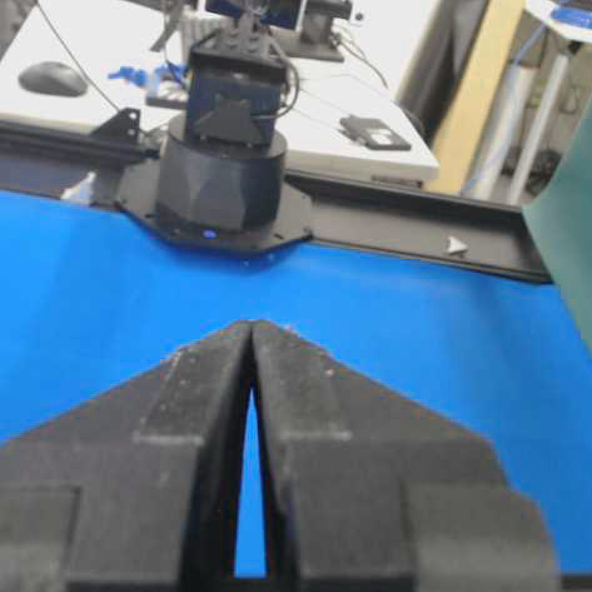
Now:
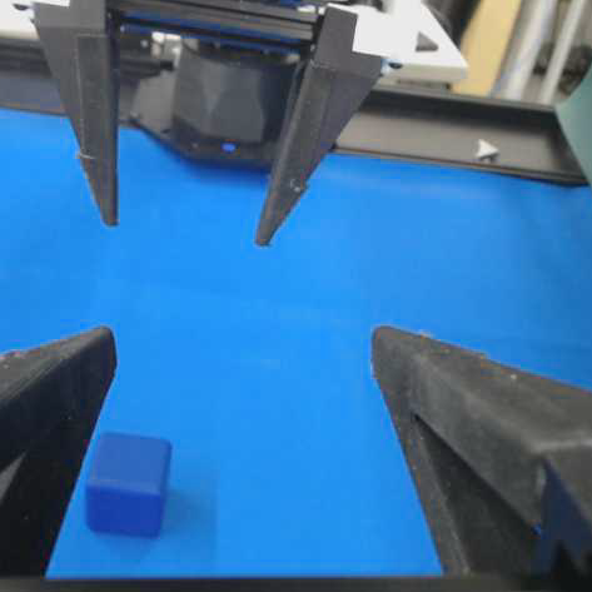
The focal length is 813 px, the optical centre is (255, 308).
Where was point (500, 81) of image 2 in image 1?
[469, 181]
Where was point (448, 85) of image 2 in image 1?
[420, 183]
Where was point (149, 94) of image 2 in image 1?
[134, 180]
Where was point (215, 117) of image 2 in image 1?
[197, 204]
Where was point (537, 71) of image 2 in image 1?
[505, 173]
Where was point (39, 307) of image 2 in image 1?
[17, 383]
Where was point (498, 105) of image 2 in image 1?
[468, 204]
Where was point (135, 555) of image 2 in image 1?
out of view
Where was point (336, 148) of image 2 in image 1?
[312, 238]
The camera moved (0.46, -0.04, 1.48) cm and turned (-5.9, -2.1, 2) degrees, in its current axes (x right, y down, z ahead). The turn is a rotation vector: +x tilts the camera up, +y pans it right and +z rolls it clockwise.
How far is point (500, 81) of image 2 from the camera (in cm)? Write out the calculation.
Same point in image 1: (469, 181)
Lens distortion: small
Corrected for the turn = (469, 181) rotated by (5.9, 2.1, -2) degrees = (500, 83)
Shift in y = 83 - 81 = 2 px, too small to triangulate
Estimated depth ≈ 237.6 cm
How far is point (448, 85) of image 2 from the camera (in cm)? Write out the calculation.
Same point in image 1: (420, 183)
Lens distortion: small
Corrected for the turn = (420, 183) rotated by (5.9, 2.1, -2) degrees = (449, 88)
Shift in y = 88 - 85 = 3 px, too small to triangulate
Estimated depth ≈ 120.3 cm
